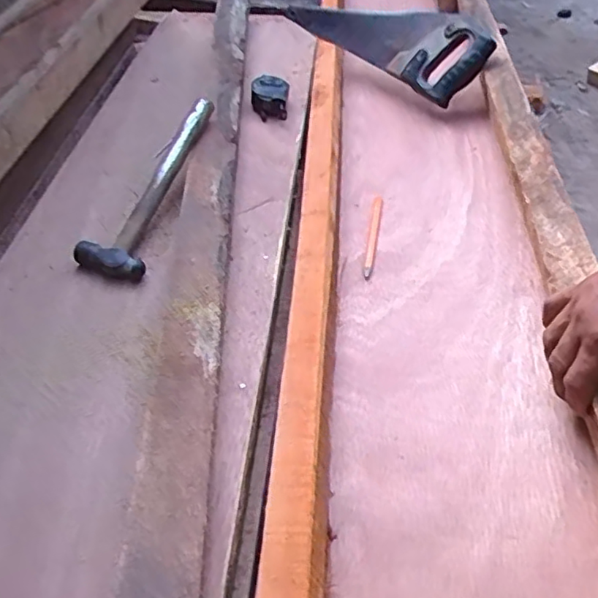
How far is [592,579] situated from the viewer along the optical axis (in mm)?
407

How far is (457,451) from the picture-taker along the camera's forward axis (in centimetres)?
50.6

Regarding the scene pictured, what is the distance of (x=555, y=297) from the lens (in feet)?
1.628

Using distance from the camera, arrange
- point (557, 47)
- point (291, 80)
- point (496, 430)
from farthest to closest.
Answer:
point (557, 47), point (291, 80), point (496, 430)

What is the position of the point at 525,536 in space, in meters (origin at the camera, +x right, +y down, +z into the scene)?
(0.174, 0.182, 0.443)

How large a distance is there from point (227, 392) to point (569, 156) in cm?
86.9

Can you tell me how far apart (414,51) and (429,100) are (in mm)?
87

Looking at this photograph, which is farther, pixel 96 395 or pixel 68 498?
pixel 96 395

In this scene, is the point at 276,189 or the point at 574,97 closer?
the point at 276,189

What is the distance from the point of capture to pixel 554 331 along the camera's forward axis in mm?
479

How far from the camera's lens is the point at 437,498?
48.2 cm

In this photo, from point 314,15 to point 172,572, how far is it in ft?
3.349

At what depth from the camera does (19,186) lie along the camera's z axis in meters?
0.737

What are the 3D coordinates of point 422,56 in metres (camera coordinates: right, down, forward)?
(0.189, -0.369, 0.879)

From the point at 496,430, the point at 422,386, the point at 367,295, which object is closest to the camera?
the point at 496,430

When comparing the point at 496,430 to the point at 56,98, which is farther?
the point at 56,98

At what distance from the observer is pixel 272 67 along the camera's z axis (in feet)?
3.128

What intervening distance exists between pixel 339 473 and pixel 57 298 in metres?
0.349

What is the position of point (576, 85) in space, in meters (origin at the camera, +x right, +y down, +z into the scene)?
(0.613, -0.472, 1.275)

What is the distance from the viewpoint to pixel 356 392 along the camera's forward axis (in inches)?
22.72

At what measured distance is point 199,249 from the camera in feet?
2.044

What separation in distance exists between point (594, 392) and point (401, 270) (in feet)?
0.915

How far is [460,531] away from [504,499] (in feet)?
0.147
